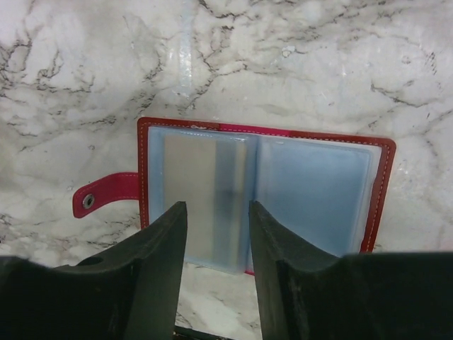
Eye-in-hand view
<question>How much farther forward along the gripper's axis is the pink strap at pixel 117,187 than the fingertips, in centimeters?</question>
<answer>Around 3.8 centimeters.</answer>
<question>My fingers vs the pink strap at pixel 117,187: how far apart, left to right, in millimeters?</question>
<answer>Left 73 millimeters.</answer>
